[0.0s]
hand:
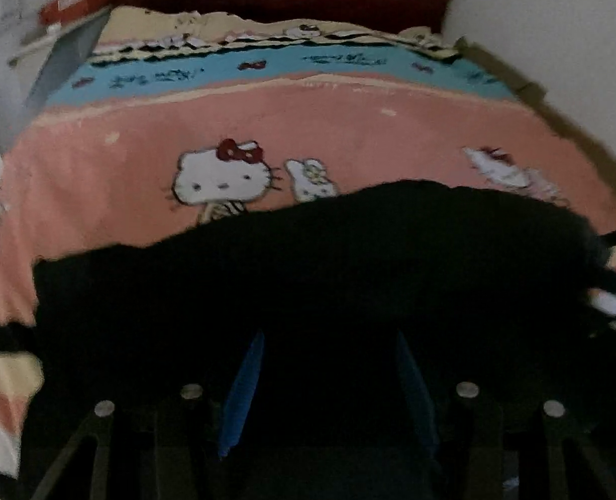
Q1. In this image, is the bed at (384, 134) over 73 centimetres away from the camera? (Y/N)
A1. N

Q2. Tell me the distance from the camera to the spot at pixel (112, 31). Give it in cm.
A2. 74.2 centimetres

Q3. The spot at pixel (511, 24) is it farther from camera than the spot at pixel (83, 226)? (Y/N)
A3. Y

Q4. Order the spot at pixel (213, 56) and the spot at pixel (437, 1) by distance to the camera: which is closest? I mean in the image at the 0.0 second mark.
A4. The spot at pixel (213, 56)

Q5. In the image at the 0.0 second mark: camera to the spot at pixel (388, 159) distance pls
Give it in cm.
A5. 47.7 centimetres

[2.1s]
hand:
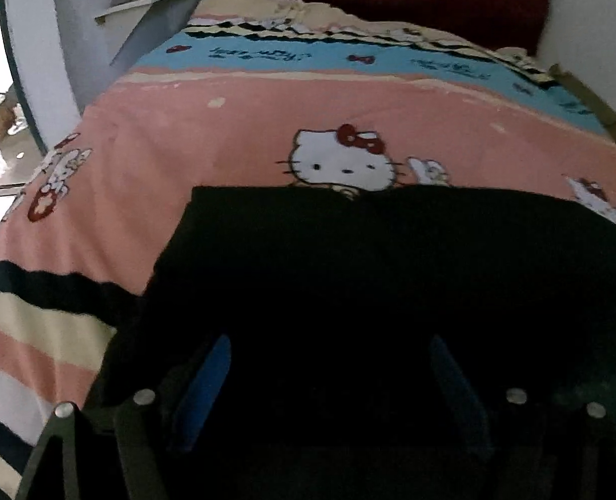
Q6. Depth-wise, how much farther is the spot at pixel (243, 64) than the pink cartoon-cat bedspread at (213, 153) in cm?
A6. 24.1 centimetres

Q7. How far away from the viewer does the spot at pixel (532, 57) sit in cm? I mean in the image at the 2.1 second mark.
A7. 91.7 centimetres

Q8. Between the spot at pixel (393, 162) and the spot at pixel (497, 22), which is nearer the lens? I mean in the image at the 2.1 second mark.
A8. The spot at pixel (393, 162)

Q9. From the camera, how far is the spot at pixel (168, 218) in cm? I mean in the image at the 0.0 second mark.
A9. 34.0 centimetres

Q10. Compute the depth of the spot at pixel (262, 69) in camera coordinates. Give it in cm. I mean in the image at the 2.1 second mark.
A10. 57.8 centimetres

